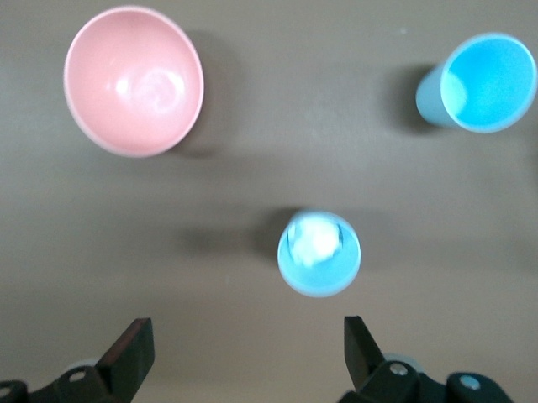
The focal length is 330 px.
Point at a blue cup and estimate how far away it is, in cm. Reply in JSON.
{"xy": [318, 255], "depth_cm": 35.1}
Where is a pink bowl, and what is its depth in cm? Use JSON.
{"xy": [133, 75], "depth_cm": 34.1}
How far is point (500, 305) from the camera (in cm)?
38.6
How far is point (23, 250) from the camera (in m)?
0.400
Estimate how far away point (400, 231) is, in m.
0.375
